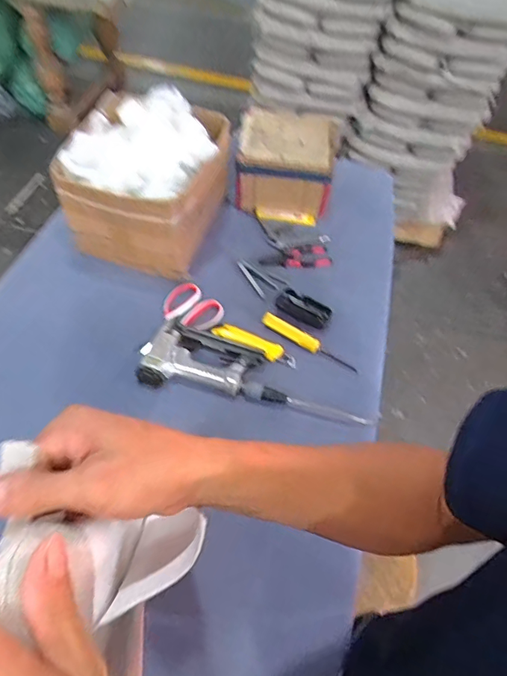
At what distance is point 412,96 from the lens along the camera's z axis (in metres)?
1.554

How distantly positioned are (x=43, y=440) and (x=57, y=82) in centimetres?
260.9

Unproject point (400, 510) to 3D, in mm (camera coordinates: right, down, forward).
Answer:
(111, 130, 337)

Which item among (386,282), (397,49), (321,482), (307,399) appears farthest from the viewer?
(397,49)

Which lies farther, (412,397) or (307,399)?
(412,397)

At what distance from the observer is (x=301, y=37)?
157.4cm

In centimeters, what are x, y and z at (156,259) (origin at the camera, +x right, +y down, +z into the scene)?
(-18.8, -15.2, 86.7)

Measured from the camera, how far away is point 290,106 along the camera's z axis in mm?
1772

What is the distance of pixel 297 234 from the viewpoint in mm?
1012

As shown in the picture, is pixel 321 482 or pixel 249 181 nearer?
pixel 321 482

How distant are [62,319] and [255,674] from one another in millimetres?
655

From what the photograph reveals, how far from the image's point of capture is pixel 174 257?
0.854 meters

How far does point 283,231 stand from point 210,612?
73.6 centimetres

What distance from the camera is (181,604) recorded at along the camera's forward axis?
1.921 feet

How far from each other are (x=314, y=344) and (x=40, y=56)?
234.6cm

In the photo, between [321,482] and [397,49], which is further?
[397,49]

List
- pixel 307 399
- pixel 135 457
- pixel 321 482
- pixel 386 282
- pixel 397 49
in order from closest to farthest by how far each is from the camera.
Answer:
pixel 135 457, pixel 321 482, pixel 307 399, pixel 386 282, pixel 397 49

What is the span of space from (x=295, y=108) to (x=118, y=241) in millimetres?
1294

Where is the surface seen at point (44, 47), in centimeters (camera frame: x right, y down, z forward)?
(-103.6, -144.3, 222.6)

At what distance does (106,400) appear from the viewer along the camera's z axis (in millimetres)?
843

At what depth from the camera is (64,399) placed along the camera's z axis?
0.825m

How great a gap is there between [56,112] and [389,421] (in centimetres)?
236.4

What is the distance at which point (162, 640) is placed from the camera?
1.842ft
